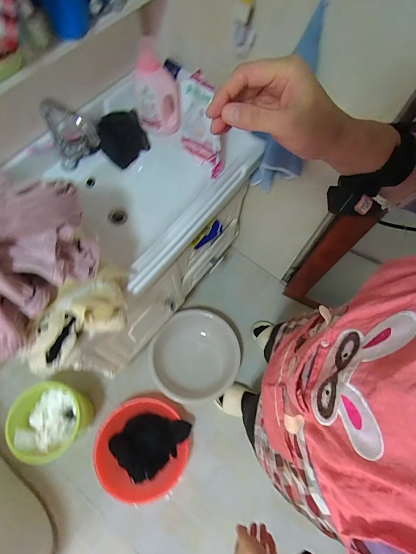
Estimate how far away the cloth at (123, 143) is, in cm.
93.4
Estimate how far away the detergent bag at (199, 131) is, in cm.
82.2
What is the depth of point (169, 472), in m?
1.130
